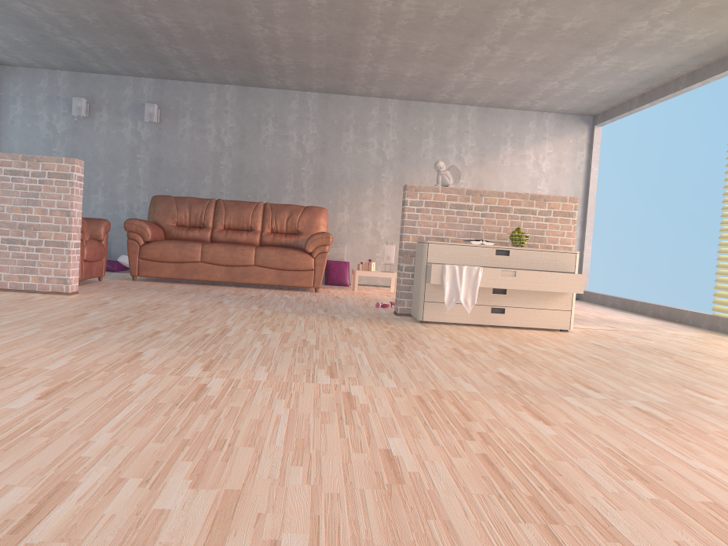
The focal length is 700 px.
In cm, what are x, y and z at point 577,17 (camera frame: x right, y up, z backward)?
(170, 203, -556)

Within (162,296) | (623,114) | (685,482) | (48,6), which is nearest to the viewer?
(685,482)

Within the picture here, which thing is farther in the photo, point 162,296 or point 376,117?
point 376,117

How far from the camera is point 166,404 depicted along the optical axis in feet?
7.36

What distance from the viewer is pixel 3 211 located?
5.36m

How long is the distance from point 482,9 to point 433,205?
62.7 inches

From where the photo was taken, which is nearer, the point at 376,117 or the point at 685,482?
the point at 685,482

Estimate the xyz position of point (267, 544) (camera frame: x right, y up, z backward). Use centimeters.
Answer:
(-18, -49, -127)

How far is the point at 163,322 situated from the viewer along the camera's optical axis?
13.8 feet

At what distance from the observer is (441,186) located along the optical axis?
557cm

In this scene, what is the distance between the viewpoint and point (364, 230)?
30.2 ft

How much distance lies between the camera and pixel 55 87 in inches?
349

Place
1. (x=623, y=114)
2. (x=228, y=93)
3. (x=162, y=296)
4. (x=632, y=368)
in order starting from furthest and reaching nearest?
(x=228, y=93), (x=623, y=114), (x=162, y=296), (x=632, y=368)

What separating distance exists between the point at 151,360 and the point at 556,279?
3070mm

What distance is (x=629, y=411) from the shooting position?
2609mm

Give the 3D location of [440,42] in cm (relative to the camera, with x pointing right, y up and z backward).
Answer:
(71, 214, -650)

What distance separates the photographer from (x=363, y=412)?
90.7 inches

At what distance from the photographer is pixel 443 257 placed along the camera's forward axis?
5137mm

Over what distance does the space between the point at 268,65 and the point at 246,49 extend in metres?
0.64

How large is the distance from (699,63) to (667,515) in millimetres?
6126

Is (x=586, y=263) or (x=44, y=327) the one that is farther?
(x=586, y=263)

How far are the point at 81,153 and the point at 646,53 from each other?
22.0ft

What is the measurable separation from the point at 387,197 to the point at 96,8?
13.9 feet
